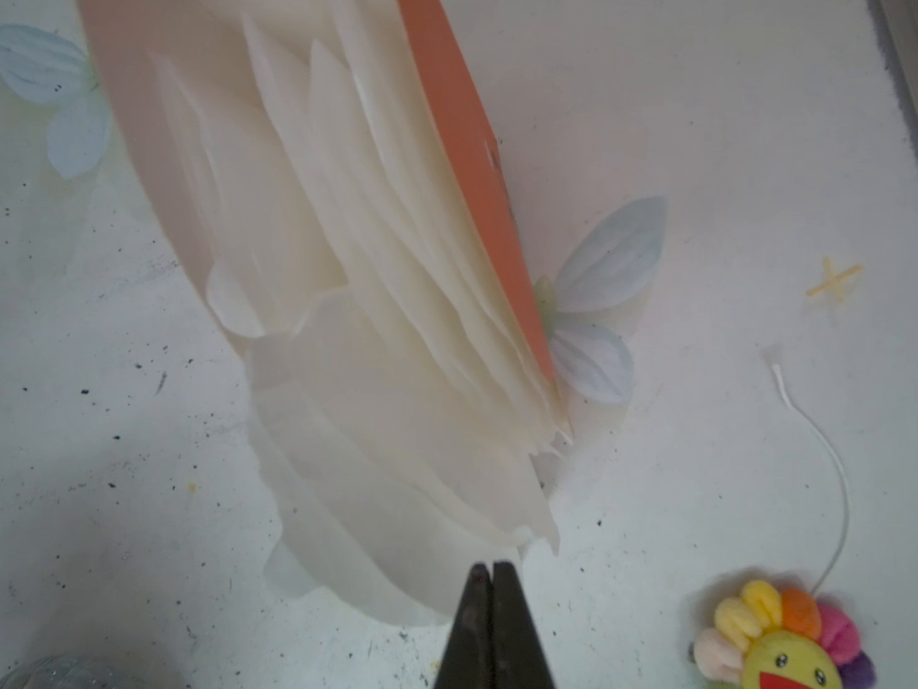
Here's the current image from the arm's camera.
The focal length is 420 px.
hand lateral shift for the plush rainbow flower seen at (787, 645):
right 12 centimeters
Cam-frame end effector up/down to face the plush rainbow flower seen at (787, 645):
down
gripper advance to level with the plush rainbow flower seen at (787, 645):
4 centimeters
